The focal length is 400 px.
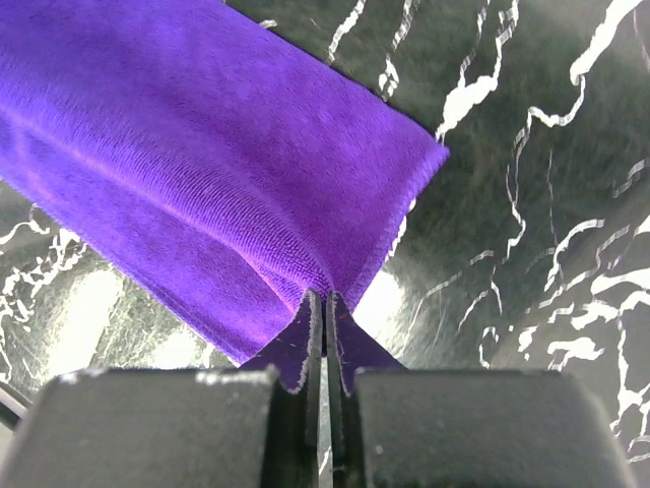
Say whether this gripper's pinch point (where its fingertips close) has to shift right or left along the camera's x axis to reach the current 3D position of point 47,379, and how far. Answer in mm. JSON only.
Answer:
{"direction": "left", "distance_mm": 23}

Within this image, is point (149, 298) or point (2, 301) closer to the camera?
point (149, 298)

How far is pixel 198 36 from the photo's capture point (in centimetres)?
20.8

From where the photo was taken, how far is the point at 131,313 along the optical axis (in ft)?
0.900

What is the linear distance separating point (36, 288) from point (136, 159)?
0.653ft

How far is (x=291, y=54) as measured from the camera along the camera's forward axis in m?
0.203

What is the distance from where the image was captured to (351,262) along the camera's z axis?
0.545ft

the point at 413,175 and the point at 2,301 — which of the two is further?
the point at 2,301

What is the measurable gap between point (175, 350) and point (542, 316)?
228 millimetres

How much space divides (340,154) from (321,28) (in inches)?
2.58

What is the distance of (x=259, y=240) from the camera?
6.08 inches

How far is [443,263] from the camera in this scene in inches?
8.23

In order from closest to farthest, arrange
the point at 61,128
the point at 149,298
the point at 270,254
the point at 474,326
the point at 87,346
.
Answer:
1. the point at 270,254
2. the point at 61,128
3. the point at 474,326
4. the point at 149,298
5. the point at 87,346

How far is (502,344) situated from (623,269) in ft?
0.220

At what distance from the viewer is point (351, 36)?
0.196 meters

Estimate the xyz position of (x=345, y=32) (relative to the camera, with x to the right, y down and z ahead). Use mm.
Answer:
(8, -108, 197)

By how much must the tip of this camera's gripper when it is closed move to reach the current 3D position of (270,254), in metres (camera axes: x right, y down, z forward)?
(-0.021, -0.017, 0.005)

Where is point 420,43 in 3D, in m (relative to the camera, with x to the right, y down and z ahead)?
(0.044, -0.098, 0.189)

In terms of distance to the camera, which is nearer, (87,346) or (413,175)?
(413,175)

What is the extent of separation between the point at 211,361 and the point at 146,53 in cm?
18.7

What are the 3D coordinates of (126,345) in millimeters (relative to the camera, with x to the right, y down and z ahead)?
(-145, 69, 282)

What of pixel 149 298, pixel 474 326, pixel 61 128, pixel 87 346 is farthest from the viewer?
pixel 87 346

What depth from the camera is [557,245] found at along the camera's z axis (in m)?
0.193

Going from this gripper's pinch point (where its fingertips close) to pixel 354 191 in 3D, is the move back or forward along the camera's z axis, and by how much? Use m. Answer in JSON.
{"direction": "forward", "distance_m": 0.035}

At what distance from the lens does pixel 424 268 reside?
213 millimetres

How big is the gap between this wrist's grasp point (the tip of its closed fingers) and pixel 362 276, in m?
0.023

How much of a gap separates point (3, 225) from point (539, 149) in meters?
0.354
